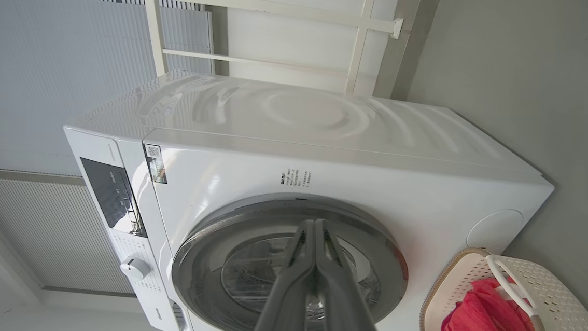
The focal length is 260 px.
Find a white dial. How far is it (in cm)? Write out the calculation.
Location: (135, 269)
Edges: (124, 260), (145, 276)
Apparent size = sqrt((145 - 124)^2 + (276 - 260)^2) = 26 px
Real size ≈ 5.4 cm
Distance from the camera = focal length * real size / apparent size = 260 * 5.4 / 26 = 54.0 cm
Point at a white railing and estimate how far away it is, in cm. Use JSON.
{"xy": [361, 21], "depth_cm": 100.7}
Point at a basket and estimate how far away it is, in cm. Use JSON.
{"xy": [564, 325], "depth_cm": 32.2}
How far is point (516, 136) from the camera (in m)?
0.532
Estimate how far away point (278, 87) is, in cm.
69.7
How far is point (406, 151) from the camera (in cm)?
45.4
